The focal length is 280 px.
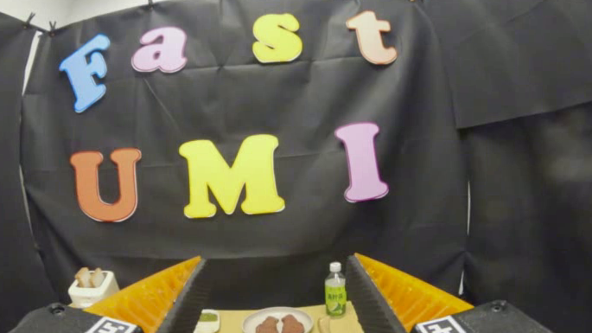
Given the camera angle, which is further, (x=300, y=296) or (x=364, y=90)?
(x=364, y=90)

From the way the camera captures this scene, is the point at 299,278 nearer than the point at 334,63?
Yes

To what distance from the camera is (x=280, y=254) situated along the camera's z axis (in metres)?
0.968

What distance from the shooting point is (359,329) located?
25.98 inches

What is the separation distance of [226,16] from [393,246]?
1304 millimetres

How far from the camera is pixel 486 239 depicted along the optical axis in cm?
88.7

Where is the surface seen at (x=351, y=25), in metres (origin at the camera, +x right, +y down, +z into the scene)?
(0.271, -0.727, 1.116)

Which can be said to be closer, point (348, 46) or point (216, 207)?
point (216, 207)

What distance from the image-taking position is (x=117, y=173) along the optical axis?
91.3 centimetres

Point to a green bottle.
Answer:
(334, 289)

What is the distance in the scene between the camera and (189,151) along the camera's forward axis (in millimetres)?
987

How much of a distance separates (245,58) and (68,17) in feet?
5.307

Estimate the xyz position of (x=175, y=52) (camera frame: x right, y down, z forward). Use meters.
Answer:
(-0.488, -0.532, 0.982)

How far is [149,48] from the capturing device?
0.962 metres

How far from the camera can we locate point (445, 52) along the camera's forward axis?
3.537ft

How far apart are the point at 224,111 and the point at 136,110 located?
0.358 metres

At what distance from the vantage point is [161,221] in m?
0.933

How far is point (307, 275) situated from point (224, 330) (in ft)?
1.287
